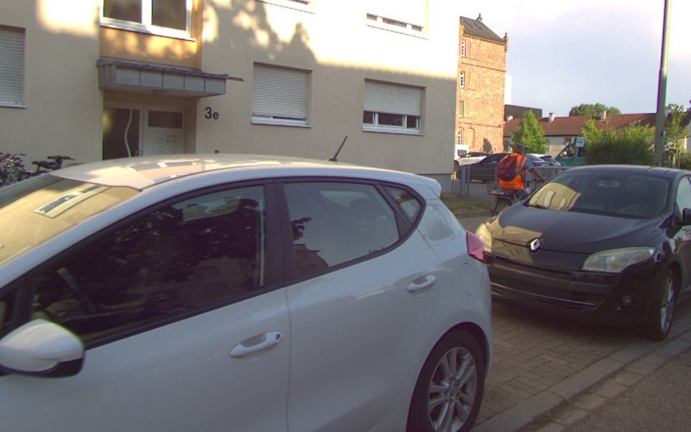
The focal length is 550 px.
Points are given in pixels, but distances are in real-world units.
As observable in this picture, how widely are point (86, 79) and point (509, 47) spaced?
75865 millimetres

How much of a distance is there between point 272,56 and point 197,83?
2.83 metres

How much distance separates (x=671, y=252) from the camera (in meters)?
4.97

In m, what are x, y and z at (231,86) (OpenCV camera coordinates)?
(-2.58, -2.80, 12.16)

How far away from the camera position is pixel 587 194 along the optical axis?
6981 mm

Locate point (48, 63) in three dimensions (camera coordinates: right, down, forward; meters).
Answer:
(-5.49, -2.70, 9.71)

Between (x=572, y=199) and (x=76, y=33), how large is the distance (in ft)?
29.5

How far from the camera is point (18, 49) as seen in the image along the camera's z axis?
373 inches

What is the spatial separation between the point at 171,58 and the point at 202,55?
67 cm

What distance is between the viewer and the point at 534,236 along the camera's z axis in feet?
17.1

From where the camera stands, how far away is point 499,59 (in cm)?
7694

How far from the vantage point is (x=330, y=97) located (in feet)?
46.0

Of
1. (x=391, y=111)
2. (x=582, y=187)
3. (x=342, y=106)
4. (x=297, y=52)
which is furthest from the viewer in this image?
(x=391, y=111)

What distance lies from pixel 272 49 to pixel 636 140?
1883 cm

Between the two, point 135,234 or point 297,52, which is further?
point 297,52

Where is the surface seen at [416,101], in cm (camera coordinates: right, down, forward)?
(210, -327, 1627)

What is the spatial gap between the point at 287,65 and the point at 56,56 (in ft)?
17.4

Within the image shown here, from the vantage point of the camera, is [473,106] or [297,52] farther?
[473,106]

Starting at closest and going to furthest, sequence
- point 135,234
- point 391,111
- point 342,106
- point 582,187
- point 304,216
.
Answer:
1. point 135,234
2. point 304,216
3. point 582,187
4. point 342,106
5. point 391,111

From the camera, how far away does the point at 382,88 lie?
50.4ft

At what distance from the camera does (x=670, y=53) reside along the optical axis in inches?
823

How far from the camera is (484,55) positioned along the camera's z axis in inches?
2949
